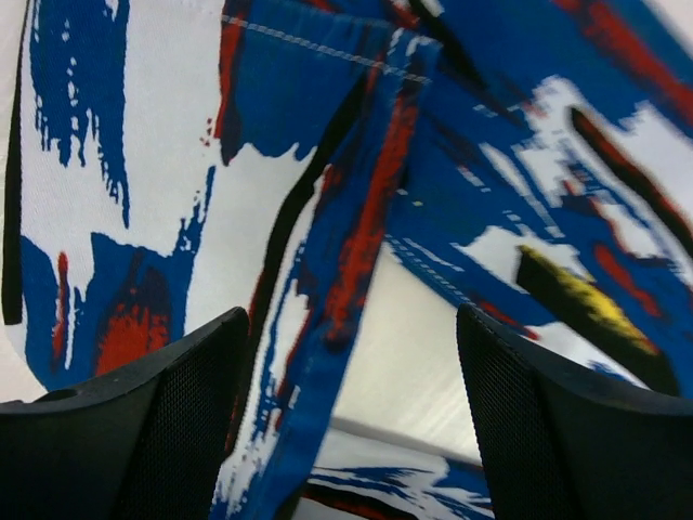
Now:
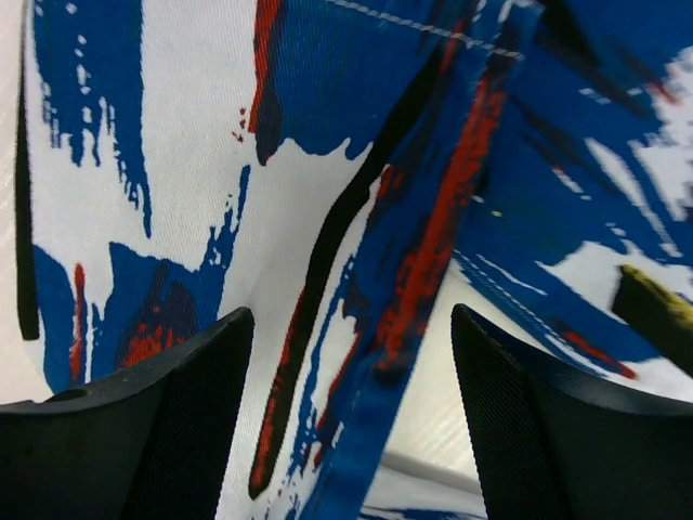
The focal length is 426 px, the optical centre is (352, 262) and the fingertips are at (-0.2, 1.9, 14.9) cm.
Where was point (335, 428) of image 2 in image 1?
[291, 391]
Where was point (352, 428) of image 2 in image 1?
[306, 391]
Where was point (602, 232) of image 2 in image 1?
[501, 218]
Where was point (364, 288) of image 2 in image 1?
[313, 268]
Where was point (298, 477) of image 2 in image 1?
[260, 442]
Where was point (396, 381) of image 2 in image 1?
[342, 348]
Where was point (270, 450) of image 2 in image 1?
[234, 417]
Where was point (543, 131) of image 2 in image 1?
[448, 138]
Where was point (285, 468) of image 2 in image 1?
[248, 434]
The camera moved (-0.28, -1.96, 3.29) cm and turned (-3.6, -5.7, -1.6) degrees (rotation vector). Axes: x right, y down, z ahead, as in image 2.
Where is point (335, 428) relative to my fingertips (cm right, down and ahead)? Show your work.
Match in image 1: (291, 391)
Lens distortion: small
Without the rotation = (291, 391) rotated by (3.6, 5.7, 1.6) degrees = (331, 360)
Shift in y = 360 - 428 = -68 px
Pixels from centre = 360 - 262 = 98 px
Depth = (focal length · move down - pixels from centre · move ahead) / shift = (426 · (-1.96) - 98 · 3.29) / (-68) = (-834.96 - 322.42) / (-68) = -1157.38 / (-68) = 17.0 cm
Right of the camera = (x - centre x) · depth / focal length = (335 - 352) · 17.0 / 426 = -0.7 cm
Down from the camera = (y - centre y) · depth / focal length = (428 - 262) · 17.0 / 426 = 6.6 cm
From the fingertips = (right, down, depth) - fingertips = (-0.7, 6.6, 17.0) - (-0.2, 1.9, 14.9) = (-0.5, 4.7, 2.1) cm
Between the fingers? no
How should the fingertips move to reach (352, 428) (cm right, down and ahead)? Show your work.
Match in image 1: (306, 391)
Lens distortion: small
Without the rotation = (306, 391) rotated by (3.6, 5.7, 1.6) degrees = (346, 361)
Shift in y = 361 - 428 = -67 px
Pixels from centre = 361 - 262 = 99 px
Depth = (focal length · move down - pixels from centre · move ahead) / shift = (426 · (-1.96) - 99 · 3.29) / (-67) = (-834.96 - 325.71) / (-67) = -1160.67 / (-67) = 17.3 cm
Right of the camera = (x - centre x) · depth / focal length = (352 - 352) · 17.3 / 426 = 0.0 cm
Down from the camera = (y - centre y) · depth / focal length = (428 - 262) · 17.3 / 426 = 6.7 cm
From the fingertips = (right, down, depth) - fingertips = (0.0, 6.7, 17.3) - (-0.2, 1.9, 14.9) = (0.2, 4.8, 2.4) cm
Between the fingers? no
